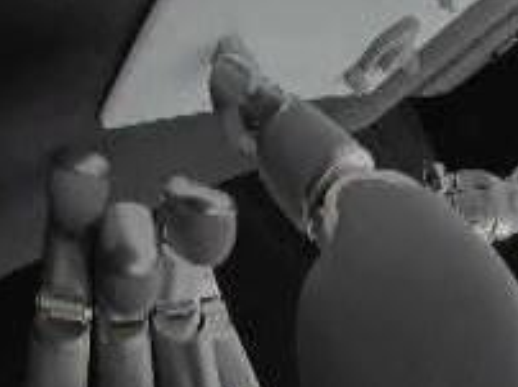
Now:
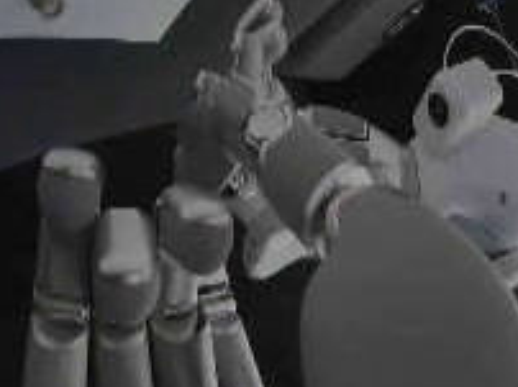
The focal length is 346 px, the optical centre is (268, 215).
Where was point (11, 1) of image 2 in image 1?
[333, 78]
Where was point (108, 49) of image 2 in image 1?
[344, 97]
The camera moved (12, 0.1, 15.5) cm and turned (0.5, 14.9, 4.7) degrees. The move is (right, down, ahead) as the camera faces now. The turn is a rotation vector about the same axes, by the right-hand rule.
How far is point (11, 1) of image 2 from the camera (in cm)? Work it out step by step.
Same point in image 1: (333, 78)
Lens distortion: too large to triangulate
Estimated depth ≈ 15.2 cm
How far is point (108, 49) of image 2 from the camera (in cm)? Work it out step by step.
Same point in image 1: (344, 97)
Lens distortion: too large to triangulate
Estimated depth ≈ 28.4 cm
